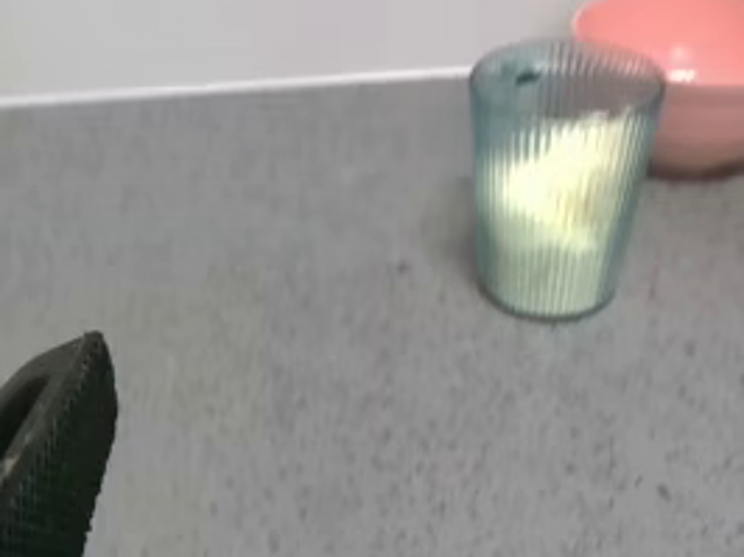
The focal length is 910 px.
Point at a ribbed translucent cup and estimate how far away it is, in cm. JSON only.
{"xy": [569, 93], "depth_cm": 43.3}
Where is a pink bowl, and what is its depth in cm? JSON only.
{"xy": [742, 46], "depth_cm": 55.0}
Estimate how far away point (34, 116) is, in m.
0.642
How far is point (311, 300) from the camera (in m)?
0.466
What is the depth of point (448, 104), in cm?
61.8
